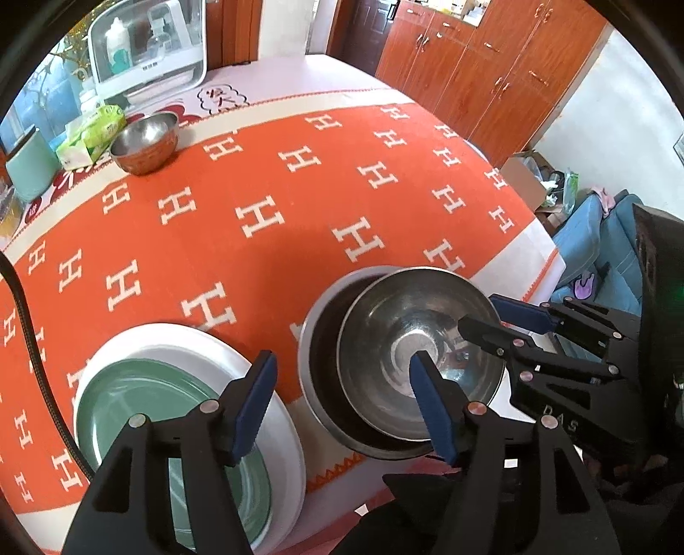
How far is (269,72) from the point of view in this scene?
0.46 m

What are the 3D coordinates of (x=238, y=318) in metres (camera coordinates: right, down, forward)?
(-0.090, 0.026, 0.222)

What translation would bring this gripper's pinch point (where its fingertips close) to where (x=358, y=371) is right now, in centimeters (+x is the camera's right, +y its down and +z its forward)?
(1.2, 2.0, 4.0)

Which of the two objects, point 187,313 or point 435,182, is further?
point 435,182

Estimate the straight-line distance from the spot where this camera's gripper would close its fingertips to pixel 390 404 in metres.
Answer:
0.07

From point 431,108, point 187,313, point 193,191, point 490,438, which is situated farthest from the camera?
point 431,108

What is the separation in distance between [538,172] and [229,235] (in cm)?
175.7

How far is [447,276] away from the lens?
0.17 m

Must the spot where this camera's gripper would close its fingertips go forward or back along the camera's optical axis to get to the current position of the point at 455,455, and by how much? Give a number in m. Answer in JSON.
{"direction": "back", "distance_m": 0.068}

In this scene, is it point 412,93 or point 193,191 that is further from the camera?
point 412,93

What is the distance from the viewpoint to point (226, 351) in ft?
0.62

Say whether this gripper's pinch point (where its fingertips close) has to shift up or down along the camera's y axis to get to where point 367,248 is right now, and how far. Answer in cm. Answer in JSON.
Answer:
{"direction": "up", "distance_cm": 7.9}

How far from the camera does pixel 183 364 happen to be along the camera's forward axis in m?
0.18

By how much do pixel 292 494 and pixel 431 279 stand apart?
193mm

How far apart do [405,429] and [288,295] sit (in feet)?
0.51

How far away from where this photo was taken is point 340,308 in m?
0.19

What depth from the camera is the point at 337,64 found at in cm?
53.9

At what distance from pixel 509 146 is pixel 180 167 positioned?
1787mm

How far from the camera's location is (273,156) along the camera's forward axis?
12.46 inches

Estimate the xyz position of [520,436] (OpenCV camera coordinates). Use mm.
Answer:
(60, 49, 61)

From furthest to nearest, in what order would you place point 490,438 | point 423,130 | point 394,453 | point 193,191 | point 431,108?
point 431,108 → point 423,130 → point 193,191 → point 394,453 → point 490,438

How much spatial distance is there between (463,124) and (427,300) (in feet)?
6.15

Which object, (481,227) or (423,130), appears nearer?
(481,227)

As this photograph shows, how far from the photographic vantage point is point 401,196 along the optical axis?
1.069 feet

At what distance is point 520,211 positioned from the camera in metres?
0.39

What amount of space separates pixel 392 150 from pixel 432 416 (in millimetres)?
395

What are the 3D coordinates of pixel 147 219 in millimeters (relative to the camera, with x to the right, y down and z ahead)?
(-228, -83, 242)
